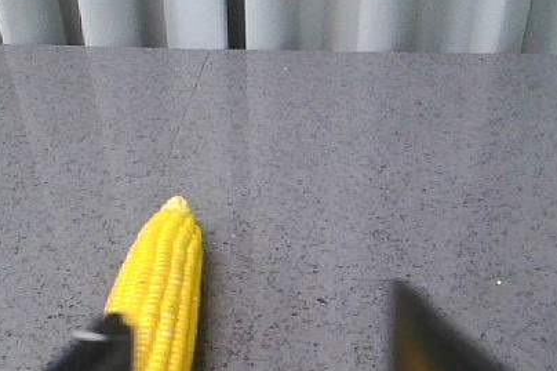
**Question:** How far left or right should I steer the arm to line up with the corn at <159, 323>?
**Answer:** left: 4.9 cm

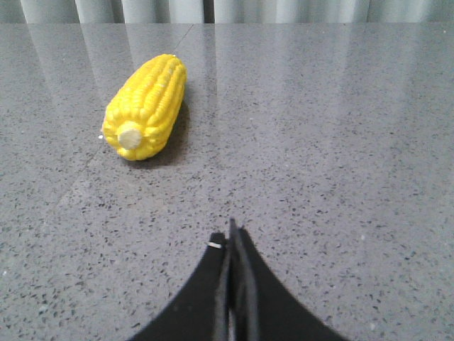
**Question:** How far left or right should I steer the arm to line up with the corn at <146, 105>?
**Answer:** left: 5.7 cm

